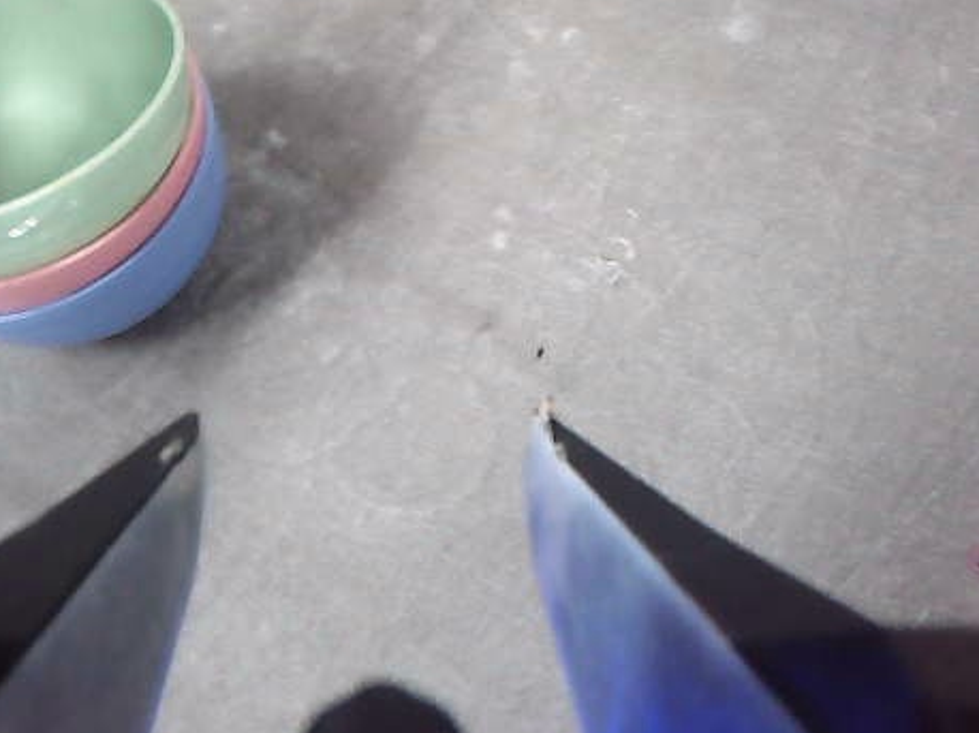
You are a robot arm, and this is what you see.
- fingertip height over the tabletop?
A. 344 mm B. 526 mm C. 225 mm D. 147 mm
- C
